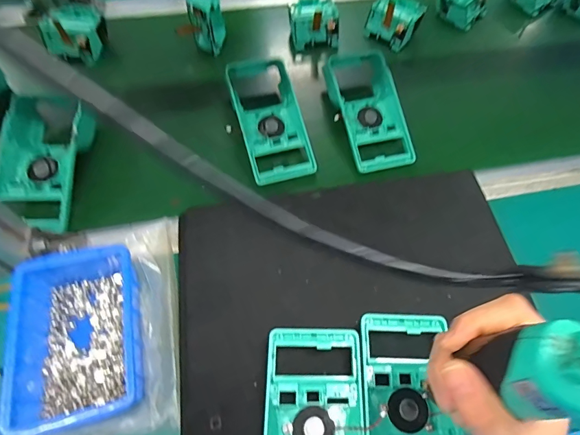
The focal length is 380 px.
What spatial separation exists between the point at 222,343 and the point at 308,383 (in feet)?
0.284

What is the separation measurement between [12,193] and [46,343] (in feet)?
0.605

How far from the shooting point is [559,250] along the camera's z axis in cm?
44.8

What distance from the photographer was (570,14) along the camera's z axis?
657mm

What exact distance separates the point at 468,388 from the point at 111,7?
756mm

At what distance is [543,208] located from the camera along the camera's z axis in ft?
1.532

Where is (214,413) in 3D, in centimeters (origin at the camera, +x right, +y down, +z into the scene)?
(-6.3, 16.6, 33.0)

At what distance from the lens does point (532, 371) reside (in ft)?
0.514

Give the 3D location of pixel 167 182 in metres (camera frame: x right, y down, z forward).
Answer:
(-0.150, -0.044, 0.483)

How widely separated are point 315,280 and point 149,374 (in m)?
0.178

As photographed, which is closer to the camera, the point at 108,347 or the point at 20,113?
the point at 108,347

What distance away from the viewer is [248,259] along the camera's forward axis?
39.5 centimetres

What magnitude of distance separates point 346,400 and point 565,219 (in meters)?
0.363

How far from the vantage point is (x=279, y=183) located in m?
0.483

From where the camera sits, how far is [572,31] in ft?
2.199

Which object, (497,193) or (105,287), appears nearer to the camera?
(105,287)

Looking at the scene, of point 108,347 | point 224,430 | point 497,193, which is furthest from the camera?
point 497,193

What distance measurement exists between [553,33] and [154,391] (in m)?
0.864

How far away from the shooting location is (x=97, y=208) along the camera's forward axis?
46.4 centimetres

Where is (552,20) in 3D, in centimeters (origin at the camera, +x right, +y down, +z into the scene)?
(48.7, -36.5, 67.6)

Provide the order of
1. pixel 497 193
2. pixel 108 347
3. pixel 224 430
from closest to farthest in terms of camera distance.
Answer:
pixel 224 430, pixel 108 347, pixel 497 193

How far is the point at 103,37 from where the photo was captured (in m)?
0.595
